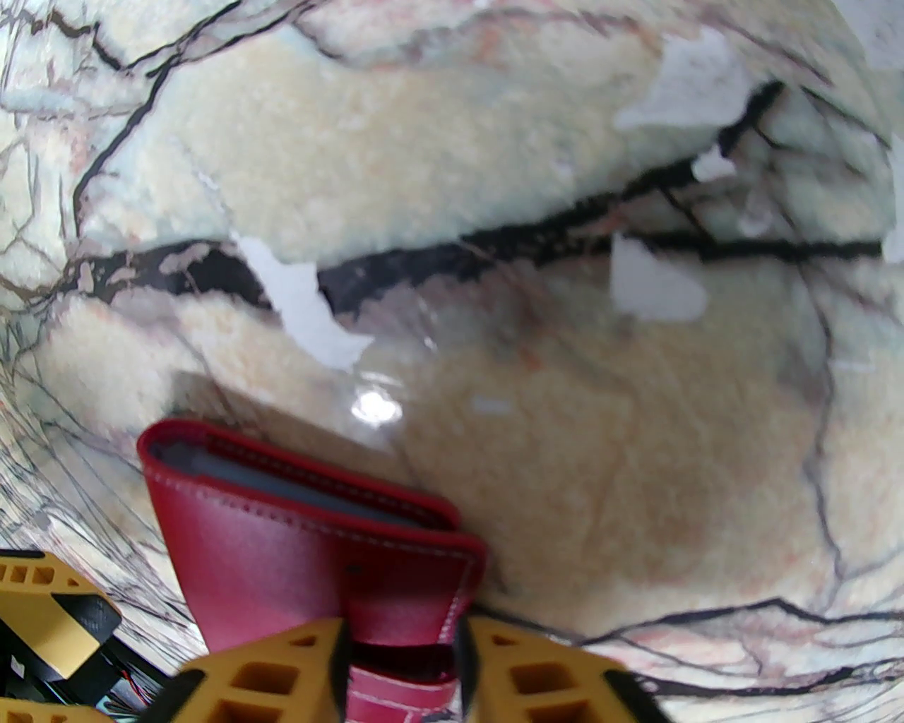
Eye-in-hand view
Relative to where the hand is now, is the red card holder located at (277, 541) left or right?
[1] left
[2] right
[1]
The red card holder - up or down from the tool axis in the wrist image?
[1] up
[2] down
[1]
